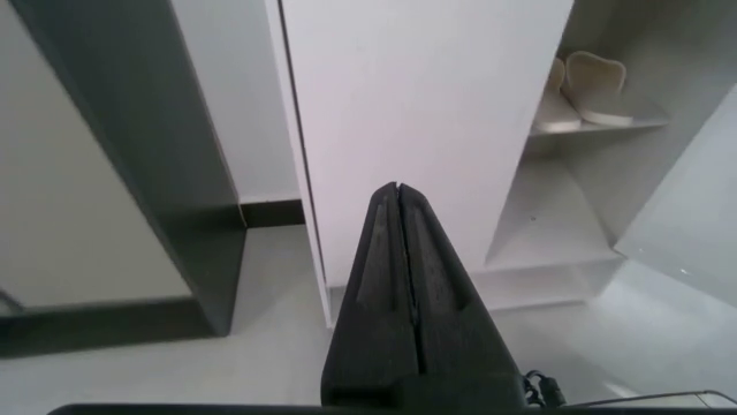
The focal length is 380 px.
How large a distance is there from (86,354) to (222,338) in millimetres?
228

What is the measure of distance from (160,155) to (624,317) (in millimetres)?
796

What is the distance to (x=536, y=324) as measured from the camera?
680 millimetres

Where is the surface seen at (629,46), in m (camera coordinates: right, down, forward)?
(0.393, -0.247, 0.564)

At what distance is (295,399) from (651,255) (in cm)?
58.8

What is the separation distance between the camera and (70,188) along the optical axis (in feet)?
1.290

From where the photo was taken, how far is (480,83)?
360mm

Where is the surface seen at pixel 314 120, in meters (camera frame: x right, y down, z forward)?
(-0.049, -0.088, 0.364)

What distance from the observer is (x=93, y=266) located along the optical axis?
48.9 centimetres

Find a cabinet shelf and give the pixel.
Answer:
[599,125]

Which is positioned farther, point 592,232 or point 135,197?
point 592,232

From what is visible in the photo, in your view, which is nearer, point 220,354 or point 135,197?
point 135,197

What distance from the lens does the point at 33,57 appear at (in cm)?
29.7

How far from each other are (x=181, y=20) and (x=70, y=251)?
1.142 ft

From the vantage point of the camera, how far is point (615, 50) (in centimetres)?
59.2

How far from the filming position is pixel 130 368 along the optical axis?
63.6 centimetres

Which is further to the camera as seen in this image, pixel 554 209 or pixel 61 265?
pixel 554 209

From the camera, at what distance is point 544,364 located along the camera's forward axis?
2.077 ft
